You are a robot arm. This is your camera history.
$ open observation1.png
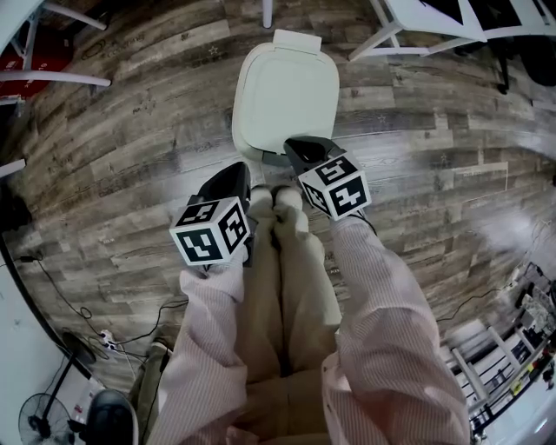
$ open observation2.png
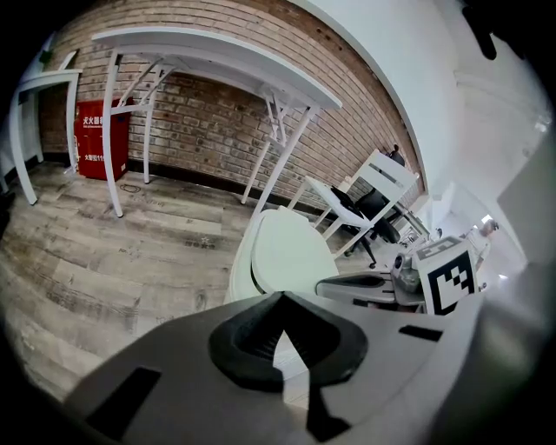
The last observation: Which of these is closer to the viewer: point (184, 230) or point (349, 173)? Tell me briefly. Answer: Point (184, 230), by the look of it.
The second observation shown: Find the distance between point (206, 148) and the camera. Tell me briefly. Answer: I'd estimate 74.3 centimeters.
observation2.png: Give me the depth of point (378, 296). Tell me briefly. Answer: Point (378, 296) sits about 10.6 centimeters away.
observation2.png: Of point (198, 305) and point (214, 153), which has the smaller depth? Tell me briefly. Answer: Point (198, 305) is the nearer one.
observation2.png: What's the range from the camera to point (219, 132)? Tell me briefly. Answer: Close to 70.0 centimeters.
